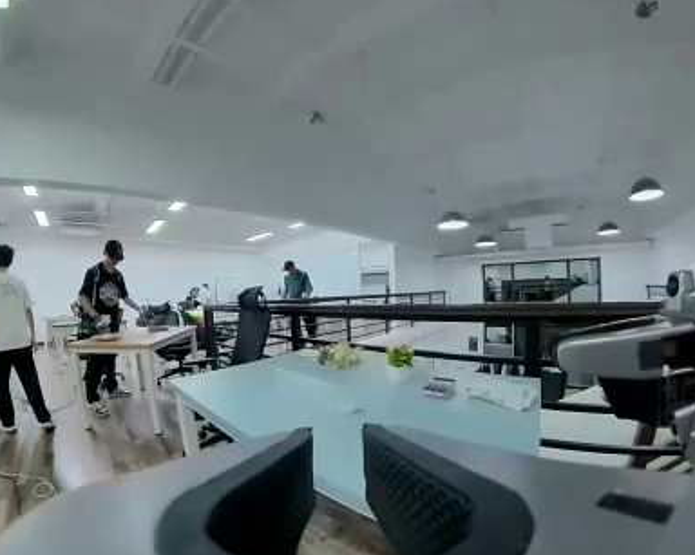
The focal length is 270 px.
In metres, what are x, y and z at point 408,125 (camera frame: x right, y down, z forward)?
(0.856, -2.120, 3.526)

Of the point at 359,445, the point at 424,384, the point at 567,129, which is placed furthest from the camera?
the point at 567,129

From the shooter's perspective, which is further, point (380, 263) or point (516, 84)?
point (380, 263)

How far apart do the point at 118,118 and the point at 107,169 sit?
531mm

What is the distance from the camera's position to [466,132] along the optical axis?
3.621 m

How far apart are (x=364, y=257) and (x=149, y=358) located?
442.5 cm

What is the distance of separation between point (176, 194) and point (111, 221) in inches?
137.73

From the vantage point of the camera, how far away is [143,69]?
192.3 cm

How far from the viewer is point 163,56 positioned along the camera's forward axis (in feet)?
6.090

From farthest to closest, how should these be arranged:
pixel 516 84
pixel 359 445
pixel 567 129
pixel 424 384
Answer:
pixel 567 129 > pixel 516 84 > pixel 424 384 > pixel 359 445

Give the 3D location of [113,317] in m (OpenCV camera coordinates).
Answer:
(-2.288, 0.373, 2.137)

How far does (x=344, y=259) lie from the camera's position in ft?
18.437

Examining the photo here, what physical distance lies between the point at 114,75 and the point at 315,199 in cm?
284.6

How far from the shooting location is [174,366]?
10.147 feet

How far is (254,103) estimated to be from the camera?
293.5 centimetres

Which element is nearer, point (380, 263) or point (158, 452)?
point (158, 452)

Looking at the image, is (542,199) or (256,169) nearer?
(256,169)

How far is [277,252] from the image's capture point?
19.161ft

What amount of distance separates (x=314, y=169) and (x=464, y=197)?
334.1 cm

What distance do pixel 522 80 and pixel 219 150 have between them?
142.87 inches

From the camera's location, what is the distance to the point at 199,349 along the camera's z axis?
3.022 m

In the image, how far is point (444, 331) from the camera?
6653 millimetres

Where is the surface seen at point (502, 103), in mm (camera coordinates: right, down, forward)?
(2019, -2262, 2994)
